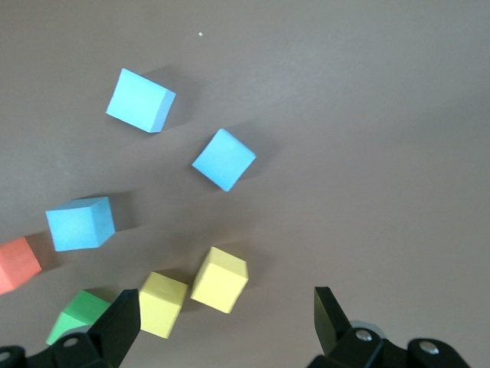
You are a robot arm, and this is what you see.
Numbering the items starting from the image's left edge, which gets number 1, the green block at (86, 308) or the light blue block at (225, 159)? Answer: The green block
To make the light blue block at (225, 159)'s bounding box enclose the light blue matte foam cube at (140, 103) as well, do you extend it on the left or right side? Answer: Left
Should the camera swing right or left to bring the light blue matte foam cube at (140, 103) toward the centre of the view? Answer: Left
If someone accidentally deleted half the image and the green block at (86, 308) vanished, which half went, right or left? Answer: Left
